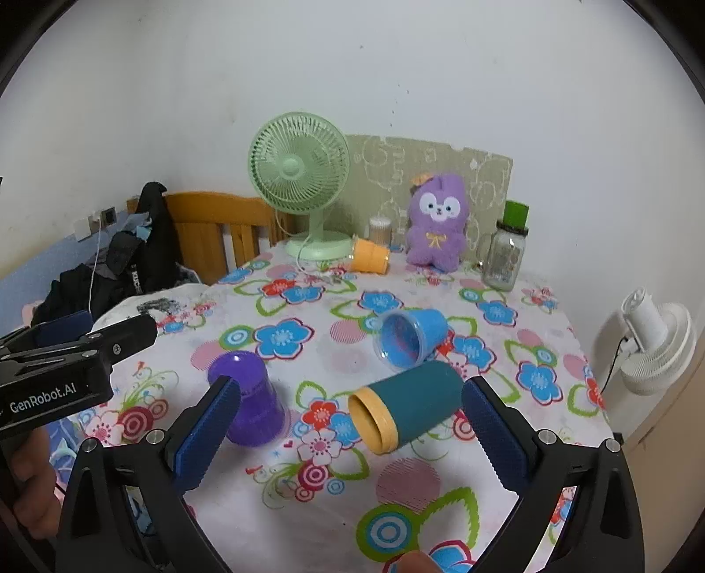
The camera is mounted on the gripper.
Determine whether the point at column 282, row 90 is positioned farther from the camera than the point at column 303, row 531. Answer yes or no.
Yes
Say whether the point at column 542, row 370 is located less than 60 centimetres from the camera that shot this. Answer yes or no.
Yes
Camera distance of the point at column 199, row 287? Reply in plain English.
Roughly 72.8 centimetres.
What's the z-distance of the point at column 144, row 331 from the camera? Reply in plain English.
It's roughly 11.6 centimetres from the lens.
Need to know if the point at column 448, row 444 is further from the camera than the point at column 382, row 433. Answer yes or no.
Yes
